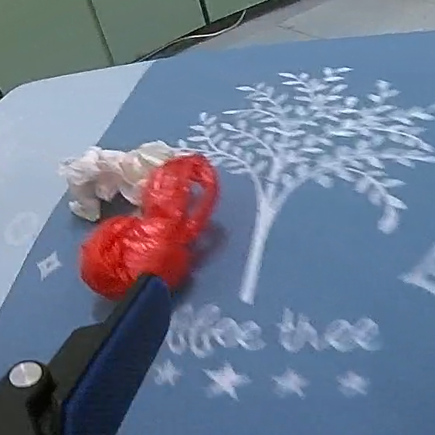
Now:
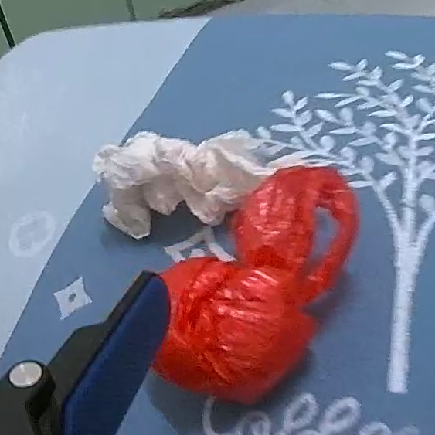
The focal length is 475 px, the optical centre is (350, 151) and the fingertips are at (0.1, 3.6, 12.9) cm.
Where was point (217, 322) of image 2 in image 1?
[123, 250]
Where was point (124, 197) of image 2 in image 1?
[81, 193]
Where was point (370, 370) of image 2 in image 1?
[229, 286]
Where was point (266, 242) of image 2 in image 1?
[157, 203]
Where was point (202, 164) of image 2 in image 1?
[130, 165]
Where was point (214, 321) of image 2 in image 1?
[122, 250]
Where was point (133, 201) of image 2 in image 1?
[88, 195]
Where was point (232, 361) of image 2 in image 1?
[131, 273]
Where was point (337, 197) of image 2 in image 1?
[202, 173]
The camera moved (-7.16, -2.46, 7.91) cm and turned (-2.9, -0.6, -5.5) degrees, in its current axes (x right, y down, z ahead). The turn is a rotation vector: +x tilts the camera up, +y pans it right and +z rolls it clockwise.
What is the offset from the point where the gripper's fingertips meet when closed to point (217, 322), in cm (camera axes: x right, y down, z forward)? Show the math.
Match in image 1: (123, 250)
Lens distortion: significant, but it mostly cancels in the depth
Corrected for the turn = (123, 250) rotated by (2.9, 0.6, 5.5) degrees = (124, 203)
Parallax in y = 203 - 322 = -119 px
Pixels from centre = 203 - 151 = 52 px
Depth = (focal length × move down - pixels from centre × move ahead) / parallax = (475 × (-2.46) - 52 × 7.91) / (-119) = (-1168.5 - 411.32) / (-119) = -1579.82 / (-119) = 13.3 cm
Right of the camera ≈ -4.0 cm
Down from the camera ≈ 5.2 cm
From the fingertips = (right, down, depth) - fingertips = (-4.0, 5.2, 13.3) - (0.1, 3.6, 12.9) = (-4.1, 1.6, 0.4) cm
Between the fingers? maybe
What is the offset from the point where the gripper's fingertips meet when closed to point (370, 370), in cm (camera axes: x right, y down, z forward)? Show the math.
Match in image 1: (229, 286)
Lens distortion: too large to triangulate
Estimated depth ≈ 15.3 cm
Right of the camera ≈ 0.7 cm
Down from the camera ≈ 7.6 cm
From the fingertips = (right, down, depth) - fingertips = (0.7, 7.6, 15.3) - (0.1, 3.6, 12.9) = (0.6, 4.0, 2.4) cm
Between the fingers? no
